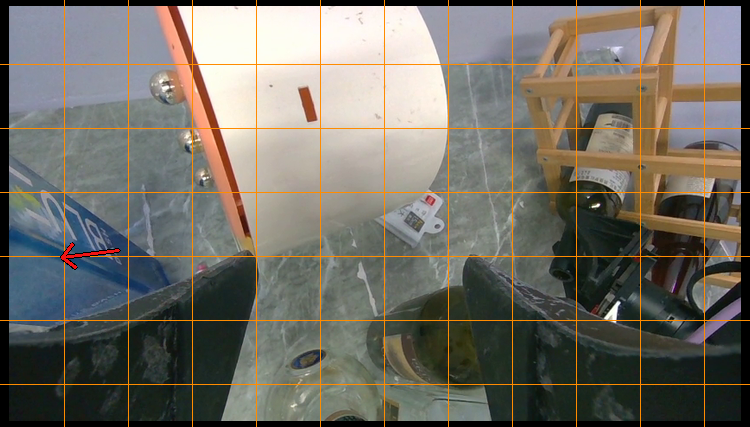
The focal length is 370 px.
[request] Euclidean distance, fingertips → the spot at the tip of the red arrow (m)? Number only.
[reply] 0.163
